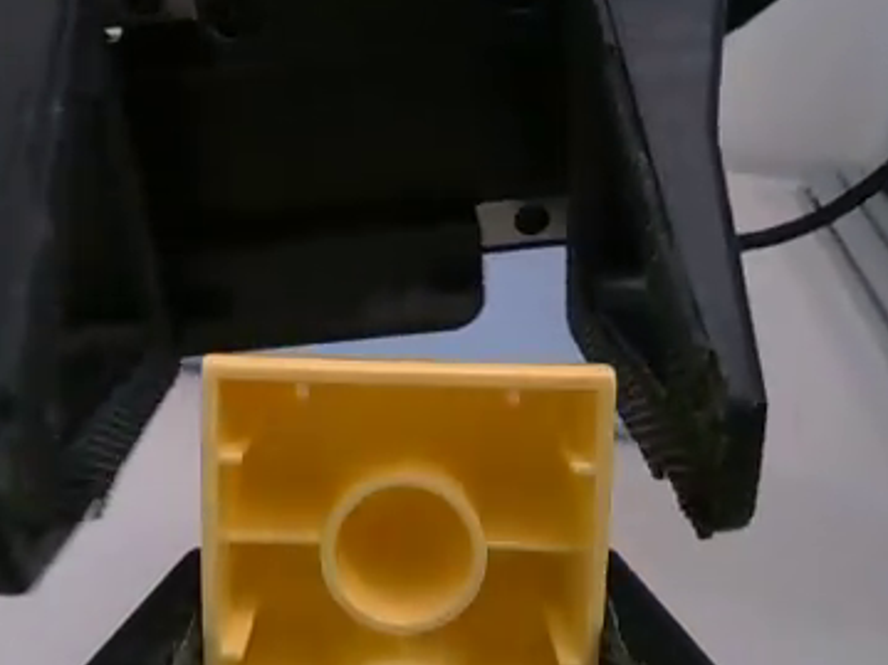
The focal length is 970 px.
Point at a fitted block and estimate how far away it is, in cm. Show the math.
Position in the image: (406, 515)
Edge pixels: (204, 597), (602, 597)
Size in pixels = 602 - 204 = 398 px
Physical size ≈ 3.2 cm
Distance = focal length * physical size / size in pixels = 970 * 3.2 / 398 = 7.8 cm
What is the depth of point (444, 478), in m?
0.08
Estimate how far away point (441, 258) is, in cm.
15.7
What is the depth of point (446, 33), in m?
0.14
